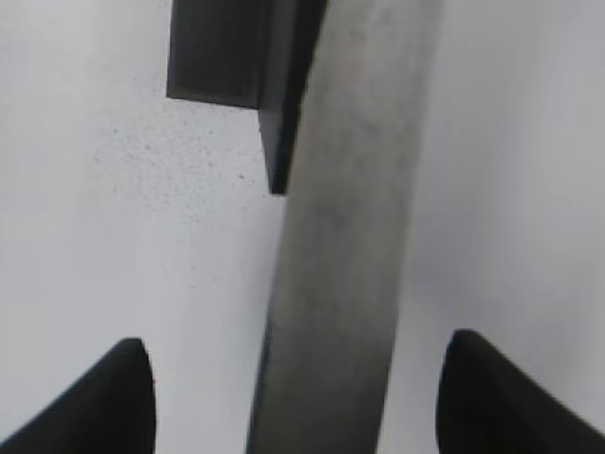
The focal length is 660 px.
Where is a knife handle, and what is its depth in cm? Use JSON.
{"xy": [339, 276], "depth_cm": 8.6}
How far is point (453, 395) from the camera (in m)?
0.114
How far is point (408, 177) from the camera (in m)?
0.086
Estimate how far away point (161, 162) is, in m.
0.220
